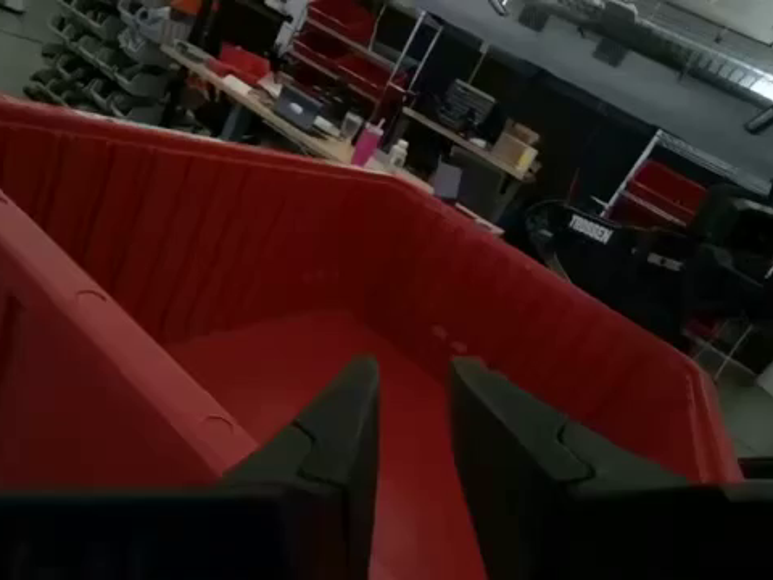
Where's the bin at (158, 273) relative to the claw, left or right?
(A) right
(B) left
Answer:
(B) left
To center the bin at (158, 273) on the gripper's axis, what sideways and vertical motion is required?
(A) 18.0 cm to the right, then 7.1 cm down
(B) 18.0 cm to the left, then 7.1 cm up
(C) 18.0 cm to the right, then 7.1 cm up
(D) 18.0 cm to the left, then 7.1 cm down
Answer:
(D) 18.0 cm to the left, then 7.1 cm down
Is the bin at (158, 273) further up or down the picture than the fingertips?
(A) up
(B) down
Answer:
(A) up
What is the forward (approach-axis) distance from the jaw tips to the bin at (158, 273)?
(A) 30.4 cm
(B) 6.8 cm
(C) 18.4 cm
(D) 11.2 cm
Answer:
(A) 30.4 cm
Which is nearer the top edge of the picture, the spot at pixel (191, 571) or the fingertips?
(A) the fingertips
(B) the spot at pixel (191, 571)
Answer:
(A) the fingertips
